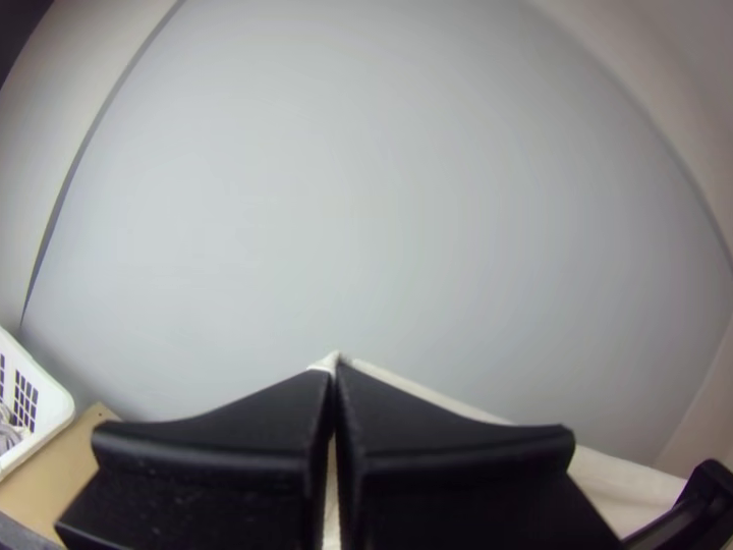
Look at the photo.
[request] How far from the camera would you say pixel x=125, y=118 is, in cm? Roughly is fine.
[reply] It's 57 centimetres away.
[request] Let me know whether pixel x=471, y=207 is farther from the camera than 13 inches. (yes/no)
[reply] yes
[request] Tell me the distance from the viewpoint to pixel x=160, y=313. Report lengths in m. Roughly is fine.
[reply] I'd estimate 0.62 metres.
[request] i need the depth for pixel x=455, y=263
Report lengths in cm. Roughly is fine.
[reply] About 64 centimetres from the camera.
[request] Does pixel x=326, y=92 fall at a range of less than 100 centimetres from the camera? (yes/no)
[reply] yes
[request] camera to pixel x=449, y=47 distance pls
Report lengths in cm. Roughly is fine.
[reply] Looks like 61 centimetres.
